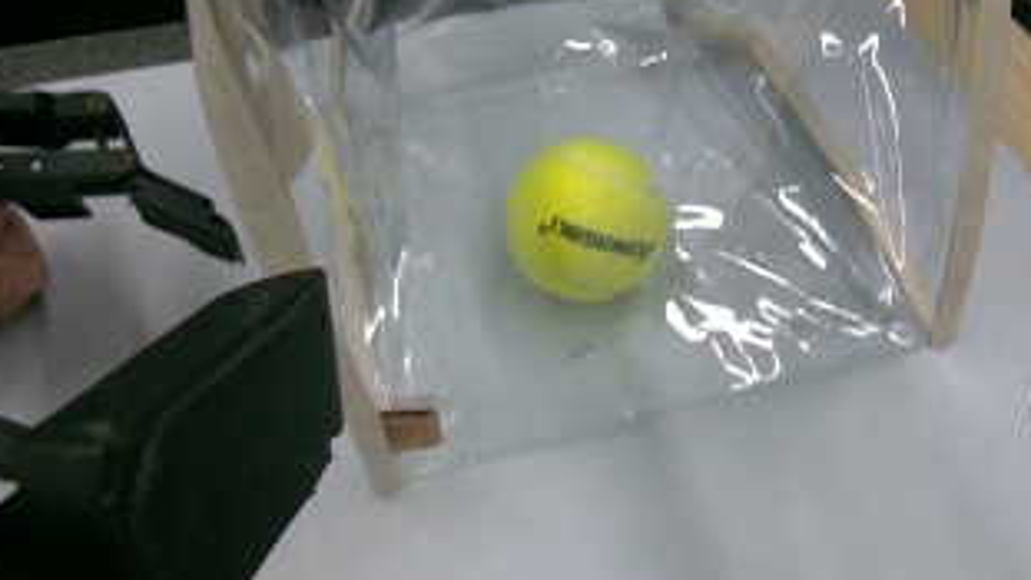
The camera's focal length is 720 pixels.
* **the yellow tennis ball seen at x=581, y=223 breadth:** 67 mm.
